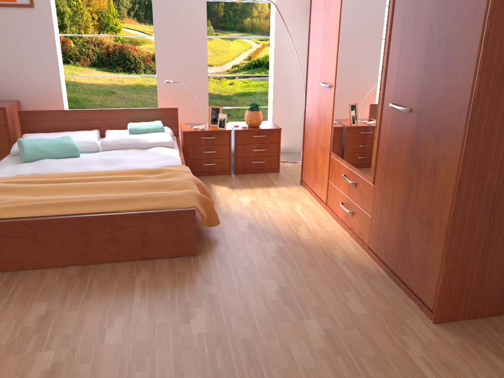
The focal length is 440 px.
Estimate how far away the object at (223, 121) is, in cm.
392.8
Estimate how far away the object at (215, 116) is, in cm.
400.7
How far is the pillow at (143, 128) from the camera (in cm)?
398.6
